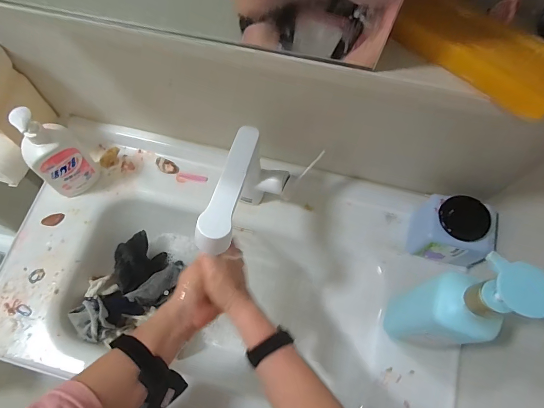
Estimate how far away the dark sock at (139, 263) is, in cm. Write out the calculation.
Edges: (118, 288), (166, 253)
Real span ≈ 11.9 cm
Span in pixels = √((166 − 118)² + (288 − 253)²) = 59 px
Focal length ≈ 330 px
Distance from the camera = focal length × real span / span in pixels = 330 × 11.9 / 59 = 66.6 cm
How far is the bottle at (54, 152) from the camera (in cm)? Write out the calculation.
Edges: (11, 110), (89, 189)
Real span ≈ 19.0 cm
Span in pixels = √((89 − 11)² + (189 − 110)²) = 111 px
Distance from the camera = focal length × real span / span in pixels = 330 × 19.0 / 111 = 56.5 cm
